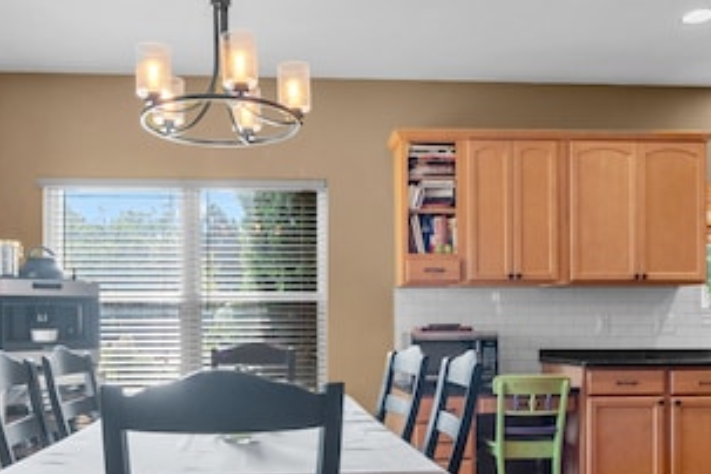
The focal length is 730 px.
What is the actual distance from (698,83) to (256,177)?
3.10 m

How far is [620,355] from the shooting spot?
4.99 m

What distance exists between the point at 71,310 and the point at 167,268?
0.82 meters

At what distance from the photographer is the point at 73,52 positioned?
4.52m

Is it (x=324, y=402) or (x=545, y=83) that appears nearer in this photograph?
(x=324, y=402)

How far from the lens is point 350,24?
423 centimetres

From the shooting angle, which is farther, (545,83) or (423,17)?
(545,83)

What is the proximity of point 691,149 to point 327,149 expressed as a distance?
234 centimetres

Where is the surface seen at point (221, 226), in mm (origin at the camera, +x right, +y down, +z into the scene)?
(-915, -60, 4958)

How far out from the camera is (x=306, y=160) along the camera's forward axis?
5.01 meters

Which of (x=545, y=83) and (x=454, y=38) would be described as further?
(x=545, y=83)

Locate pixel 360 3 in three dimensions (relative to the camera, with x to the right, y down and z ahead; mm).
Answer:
(11, -1182, 3973)

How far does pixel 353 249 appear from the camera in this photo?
16.4 feet

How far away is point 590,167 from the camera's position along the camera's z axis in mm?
4867

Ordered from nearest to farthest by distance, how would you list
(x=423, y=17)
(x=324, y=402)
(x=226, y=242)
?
(x=324, y=402) < (x=423, y=17) < (x=226, y=242)

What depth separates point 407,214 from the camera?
4.79 metres

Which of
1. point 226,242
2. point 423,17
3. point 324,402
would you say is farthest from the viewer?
point 226,242

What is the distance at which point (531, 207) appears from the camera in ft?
15.8

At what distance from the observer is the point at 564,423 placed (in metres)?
4.35

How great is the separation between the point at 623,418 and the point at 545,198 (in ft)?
4.74

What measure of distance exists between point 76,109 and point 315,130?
1582 mm

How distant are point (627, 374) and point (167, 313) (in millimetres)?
2939

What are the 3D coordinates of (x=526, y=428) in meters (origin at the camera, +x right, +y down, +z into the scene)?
(1.02, 1.15, 4.34)
